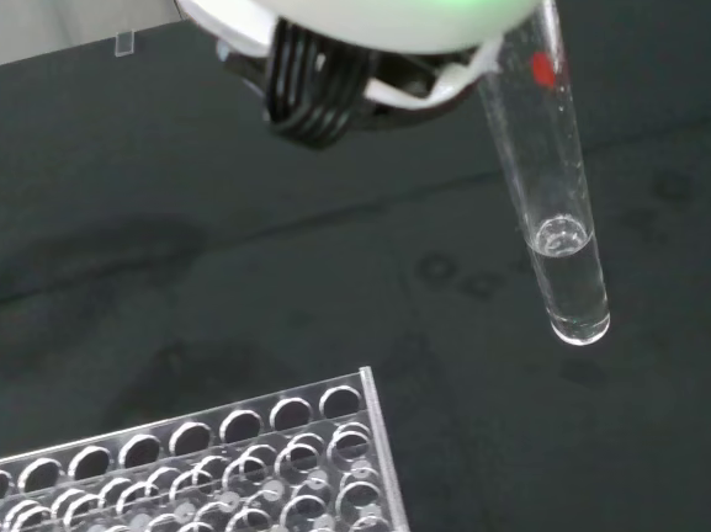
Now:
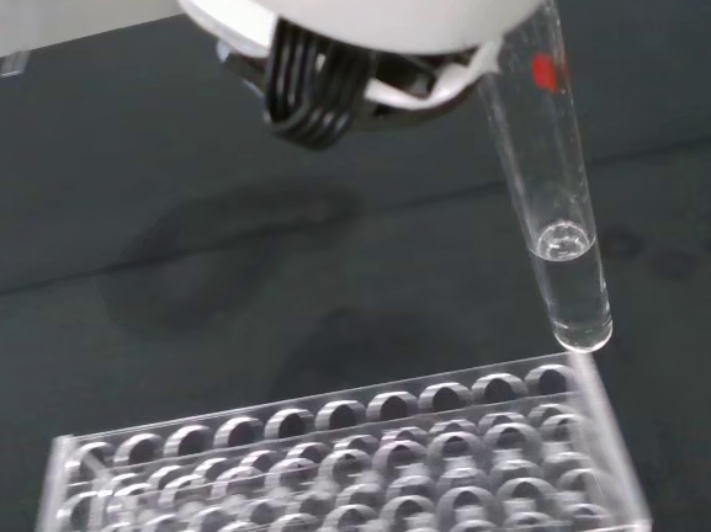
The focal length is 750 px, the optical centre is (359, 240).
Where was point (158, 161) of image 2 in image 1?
[2, 204]
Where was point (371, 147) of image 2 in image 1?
[215, 183]
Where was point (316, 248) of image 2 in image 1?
[155, 284]
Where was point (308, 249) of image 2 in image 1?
[147, 286]
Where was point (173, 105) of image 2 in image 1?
[21, 147]
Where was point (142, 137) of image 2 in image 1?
out of view
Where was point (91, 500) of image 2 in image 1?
out of view
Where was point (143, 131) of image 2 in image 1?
out of view
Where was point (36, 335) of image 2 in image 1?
out of view
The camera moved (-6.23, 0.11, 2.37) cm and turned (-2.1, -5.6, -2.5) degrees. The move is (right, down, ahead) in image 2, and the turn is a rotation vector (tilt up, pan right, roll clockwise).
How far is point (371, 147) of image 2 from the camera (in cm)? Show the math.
Same point in image 1: (215, 183)
Lens distortion: small
Without the rotation = (215, 183) rotated by (2.1, 5.6, 2.5) degrees = (293, 152)
Shift in x = 293 − 371 = -78 px
Pixels from centre = 293 − 359 = -66 px
Depth = (focal length × move right − pixels from centre × move ahead) / shift = (750 × (-6.23) − (-66) × 2.37) / (-78) = (-4672.5 − (-156.42)) / (-78) = -4516.08 / (-78) = 57.9 cm
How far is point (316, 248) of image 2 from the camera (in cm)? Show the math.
Same point in image 1: (155, 284)
Lens distortion: small
Without the rotation = (155, 284) rotated by (2.1, 5.6, 2.5) degrees = (231, 249)
Shift in x = 231 − 316 = -85 px
Pixels from centre = 231 − 359 = -128 px
Depth = (focal length × move right − pixels from centre × move ahead) / shift = (750 × (-6.23) − (-128) × 2.37) / (-85) = (-4672.5 − (-303.36)) / (-85) = -4369.14 / (-85) = 51.4 cm
